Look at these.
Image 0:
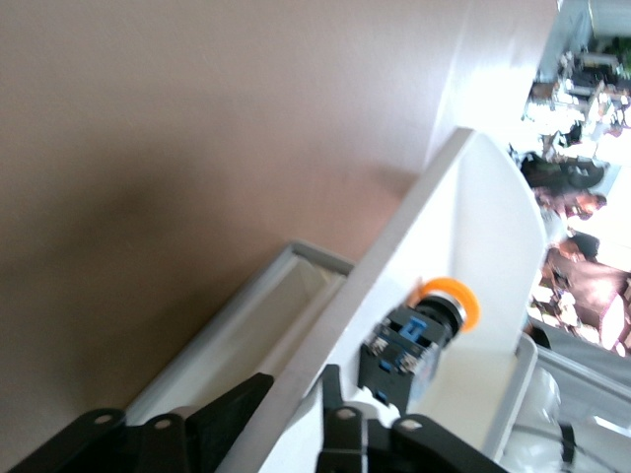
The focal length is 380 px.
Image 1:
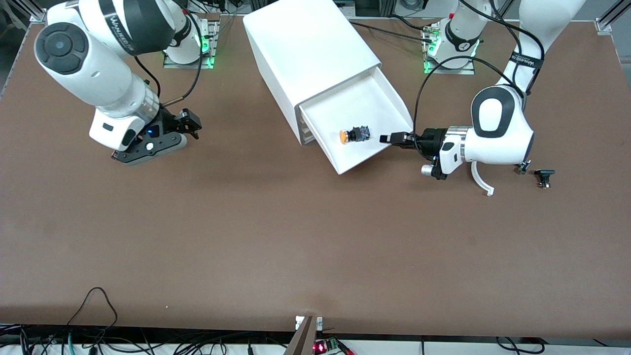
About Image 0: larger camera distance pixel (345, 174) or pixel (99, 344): pixel (345, 174)
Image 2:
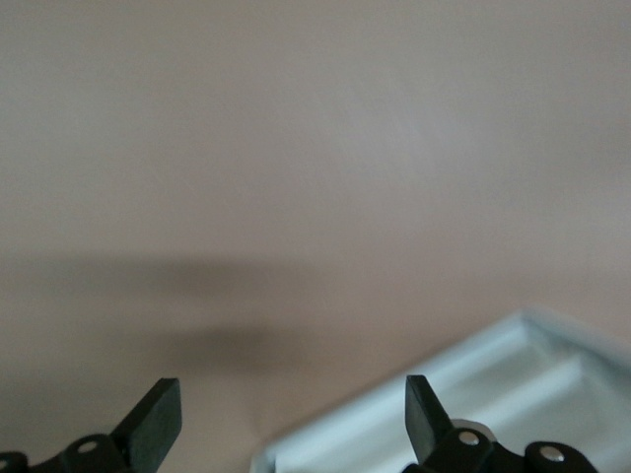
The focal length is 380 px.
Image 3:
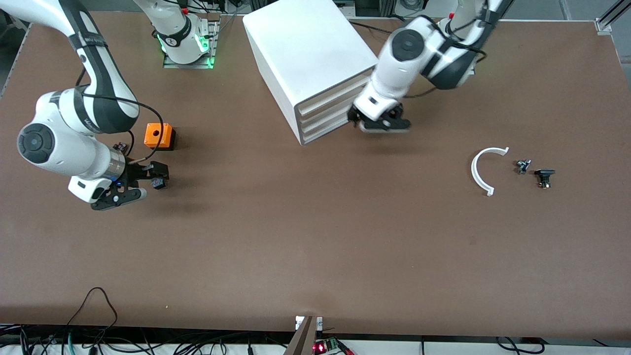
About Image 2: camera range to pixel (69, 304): 32.0 cm
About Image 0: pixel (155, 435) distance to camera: 10.6 cm
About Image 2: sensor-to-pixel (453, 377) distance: 33.0 cm
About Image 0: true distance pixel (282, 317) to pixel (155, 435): 33.4 cm
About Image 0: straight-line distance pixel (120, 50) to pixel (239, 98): 10.8 cm
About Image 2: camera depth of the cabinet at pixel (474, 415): 30.8 cm
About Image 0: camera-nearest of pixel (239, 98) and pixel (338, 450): pixel (338, 450)
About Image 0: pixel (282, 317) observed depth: 43.8 cm
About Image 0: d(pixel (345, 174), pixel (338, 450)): 45.5 cm
